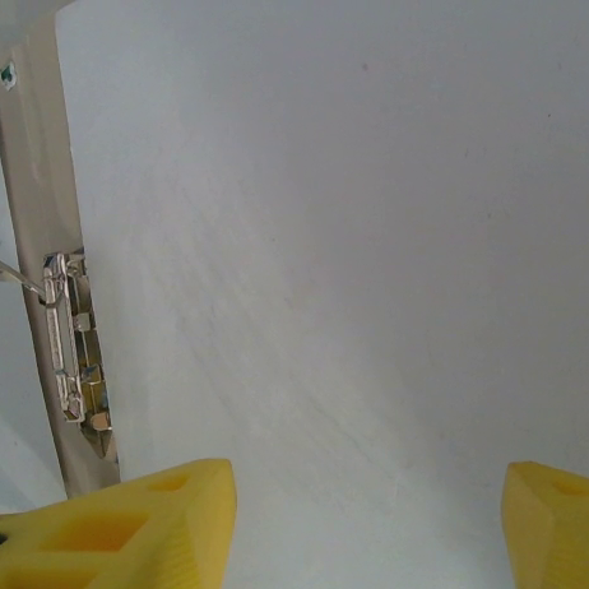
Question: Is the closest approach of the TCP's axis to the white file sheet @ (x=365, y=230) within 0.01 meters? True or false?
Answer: false

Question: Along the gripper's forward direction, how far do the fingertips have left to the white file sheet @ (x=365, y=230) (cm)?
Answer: 8.2 centimeters

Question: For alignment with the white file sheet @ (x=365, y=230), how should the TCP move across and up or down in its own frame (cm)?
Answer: left: 0.1 centimeters, then up: 2.3 centimeters

